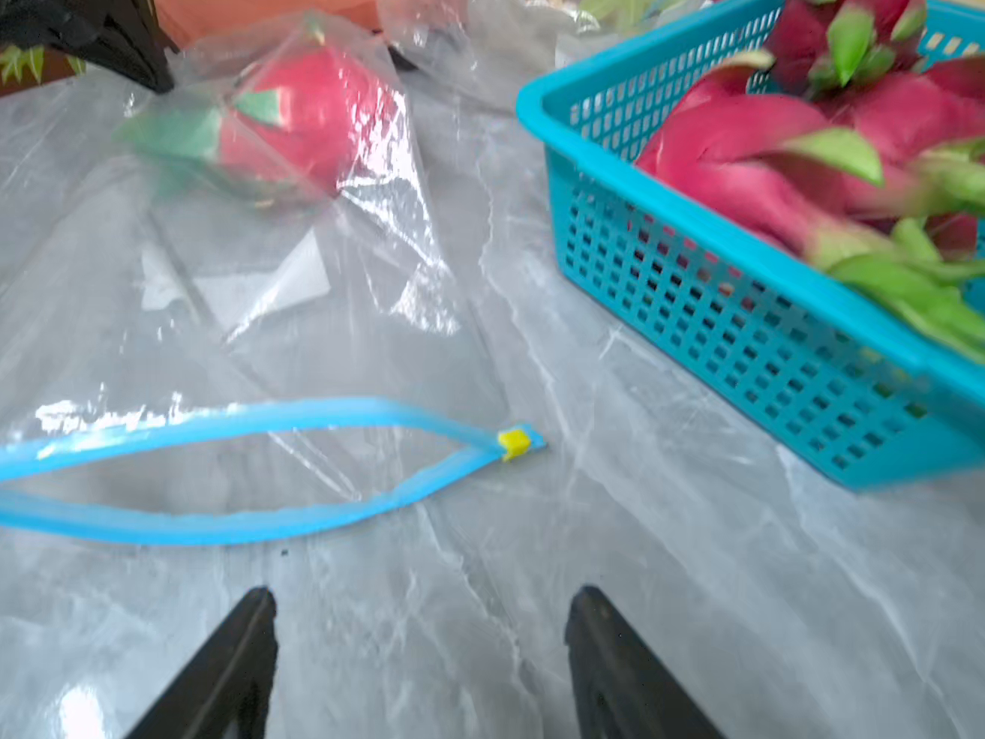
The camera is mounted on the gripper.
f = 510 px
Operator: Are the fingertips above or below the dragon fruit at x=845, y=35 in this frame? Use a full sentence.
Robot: The fingertips appear below the dragon fruit at x=845, y=35 in the frame.
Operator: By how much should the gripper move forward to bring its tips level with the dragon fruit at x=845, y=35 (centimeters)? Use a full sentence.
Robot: The forward distance from the fingertips along the approach axis to the dragon fruit at x=845, y=35 is 24.5 cm.
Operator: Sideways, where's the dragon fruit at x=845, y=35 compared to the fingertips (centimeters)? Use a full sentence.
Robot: Seen from the wrist camera, the dragon fruit at x=845, y=35 is offset from the fingertips by 22.5 cm right.
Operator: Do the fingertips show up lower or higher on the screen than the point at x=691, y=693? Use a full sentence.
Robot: In the image, the fingertips appear higher than the point at x=691, y=693.
